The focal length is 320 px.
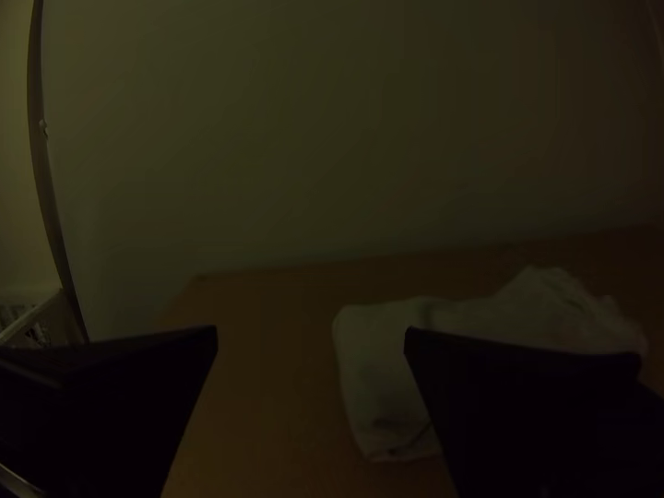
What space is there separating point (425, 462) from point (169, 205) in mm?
572

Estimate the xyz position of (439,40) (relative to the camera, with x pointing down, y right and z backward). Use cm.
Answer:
(-38.8, 20.6, -47.6)

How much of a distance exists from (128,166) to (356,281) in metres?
0.475

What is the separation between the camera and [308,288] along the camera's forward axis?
483 millimetres

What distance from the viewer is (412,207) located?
58.0cm

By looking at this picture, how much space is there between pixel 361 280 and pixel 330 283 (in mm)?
48

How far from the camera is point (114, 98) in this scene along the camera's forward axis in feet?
1.493

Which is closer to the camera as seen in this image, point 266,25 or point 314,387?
point 314,387

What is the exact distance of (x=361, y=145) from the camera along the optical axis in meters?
0.537

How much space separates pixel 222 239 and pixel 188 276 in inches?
4.43

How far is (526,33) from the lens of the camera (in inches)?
18.41

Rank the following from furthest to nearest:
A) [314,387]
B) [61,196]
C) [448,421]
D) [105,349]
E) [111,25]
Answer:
[61,196]
[111,25]
[314,387]
[448,421]
[105,349]

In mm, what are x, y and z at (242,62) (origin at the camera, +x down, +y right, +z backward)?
(-325, -150, -468)

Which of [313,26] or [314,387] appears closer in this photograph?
[314,387]

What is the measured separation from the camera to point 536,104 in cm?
52.3

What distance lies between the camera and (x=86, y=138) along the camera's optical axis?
474mm

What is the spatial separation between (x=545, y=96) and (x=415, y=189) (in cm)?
38.6

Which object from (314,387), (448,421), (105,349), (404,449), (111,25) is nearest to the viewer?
(105,349)

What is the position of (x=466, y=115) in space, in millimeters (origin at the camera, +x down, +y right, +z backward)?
(-251, 256, -528)

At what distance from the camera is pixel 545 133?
544 millimetres

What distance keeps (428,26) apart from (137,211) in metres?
0.662

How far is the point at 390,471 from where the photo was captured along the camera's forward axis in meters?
0.189

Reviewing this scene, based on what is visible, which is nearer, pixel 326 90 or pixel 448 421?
pixel 448 421
